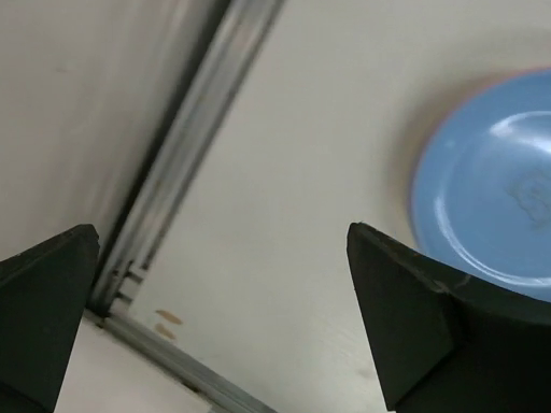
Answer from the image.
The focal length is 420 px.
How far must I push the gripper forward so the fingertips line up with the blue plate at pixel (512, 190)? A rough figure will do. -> Roughly 6 in
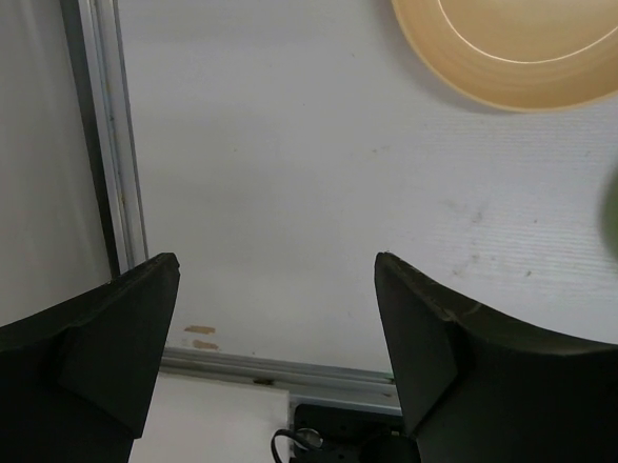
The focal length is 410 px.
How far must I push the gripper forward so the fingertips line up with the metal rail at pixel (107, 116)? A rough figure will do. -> Roughly 8 in
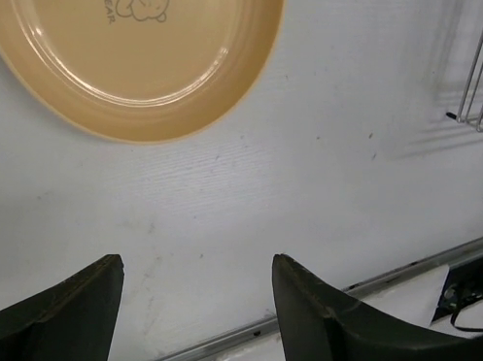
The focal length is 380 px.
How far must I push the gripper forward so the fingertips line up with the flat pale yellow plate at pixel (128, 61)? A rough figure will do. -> Roughly 7 in
